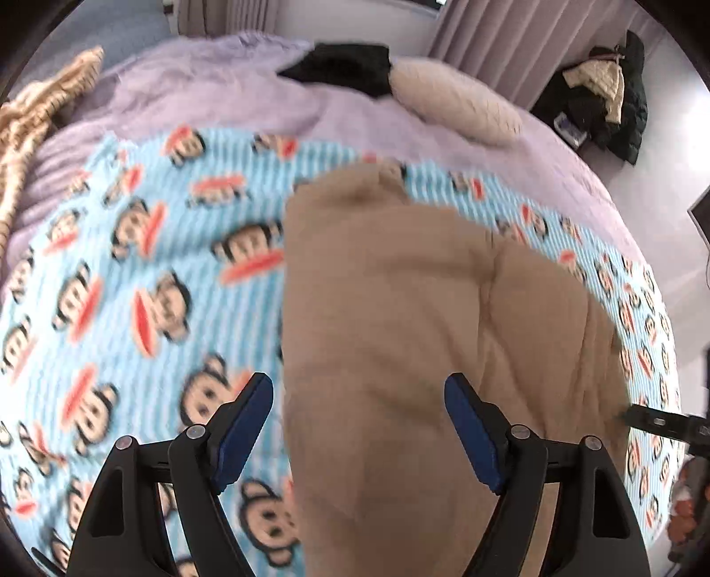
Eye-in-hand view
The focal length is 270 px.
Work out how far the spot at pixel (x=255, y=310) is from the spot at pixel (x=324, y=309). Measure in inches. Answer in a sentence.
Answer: It's about 3.5 inches.
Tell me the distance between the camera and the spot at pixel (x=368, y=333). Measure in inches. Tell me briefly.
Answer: Estimated at 5.9 inches.
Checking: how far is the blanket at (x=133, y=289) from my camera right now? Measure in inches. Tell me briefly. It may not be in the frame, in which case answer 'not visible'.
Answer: Looks like 8.1 inches.
